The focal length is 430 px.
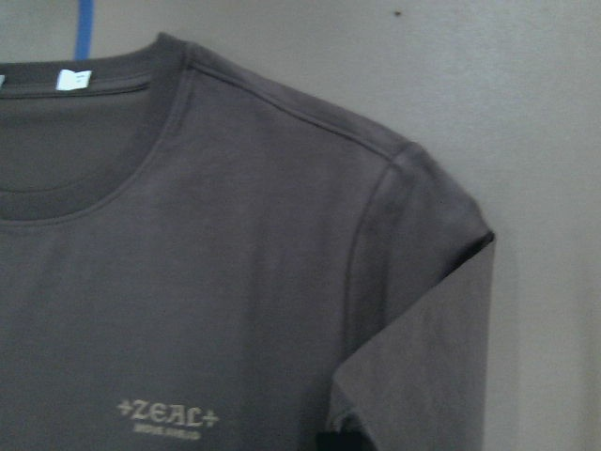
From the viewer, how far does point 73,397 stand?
0.237 metres

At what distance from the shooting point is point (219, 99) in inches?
9.70

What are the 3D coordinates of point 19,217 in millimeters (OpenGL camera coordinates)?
(-167, 4, -256)

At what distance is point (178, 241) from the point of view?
240mm

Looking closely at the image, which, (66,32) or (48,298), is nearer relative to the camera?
(48,298)

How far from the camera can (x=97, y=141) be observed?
0.255 metres

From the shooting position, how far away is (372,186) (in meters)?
0.229

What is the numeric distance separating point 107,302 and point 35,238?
0.060m

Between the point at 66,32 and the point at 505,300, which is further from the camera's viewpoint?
the point at 66,32

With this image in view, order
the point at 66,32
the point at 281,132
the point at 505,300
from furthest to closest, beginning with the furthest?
the point at 66,32
the point at 281,132
the point at 505,300

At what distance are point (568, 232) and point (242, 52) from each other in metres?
0.198

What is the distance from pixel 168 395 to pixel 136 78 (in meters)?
0.180

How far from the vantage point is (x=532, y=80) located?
22.6 centimetres

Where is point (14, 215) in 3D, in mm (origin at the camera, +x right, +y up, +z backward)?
(-170, 5, -256)

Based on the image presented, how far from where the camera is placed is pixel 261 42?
24.9 centimetres

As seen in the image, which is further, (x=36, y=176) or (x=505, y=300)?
(x=36, y=176)

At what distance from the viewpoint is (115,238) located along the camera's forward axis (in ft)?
0.806

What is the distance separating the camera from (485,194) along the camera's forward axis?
222 millimetres

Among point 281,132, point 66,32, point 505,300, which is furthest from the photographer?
point 66,32

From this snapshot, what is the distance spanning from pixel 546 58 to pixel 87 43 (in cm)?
26.2

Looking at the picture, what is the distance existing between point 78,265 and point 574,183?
26.9cm

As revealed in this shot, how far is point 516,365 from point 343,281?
93mm

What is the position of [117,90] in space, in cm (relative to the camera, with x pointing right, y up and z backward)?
(-10.8, 7.9, -25.6)
